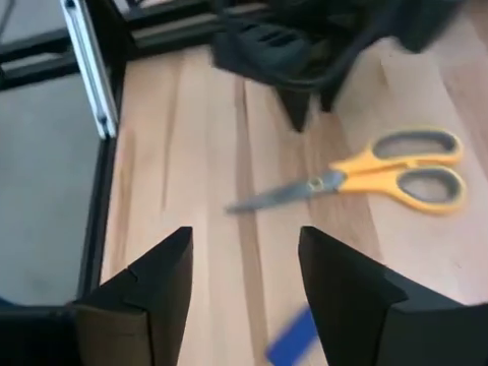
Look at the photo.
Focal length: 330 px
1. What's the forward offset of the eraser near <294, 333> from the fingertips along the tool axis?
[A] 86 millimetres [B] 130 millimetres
A
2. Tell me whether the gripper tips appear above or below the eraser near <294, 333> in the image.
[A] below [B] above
B
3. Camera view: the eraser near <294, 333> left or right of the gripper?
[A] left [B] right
B
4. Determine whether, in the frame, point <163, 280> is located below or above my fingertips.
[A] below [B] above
A
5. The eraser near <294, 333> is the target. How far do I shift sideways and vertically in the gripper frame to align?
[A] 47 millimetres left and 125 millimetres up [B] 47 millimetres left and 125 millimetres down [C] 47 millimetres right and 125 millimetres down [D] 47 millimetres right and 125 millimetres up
C
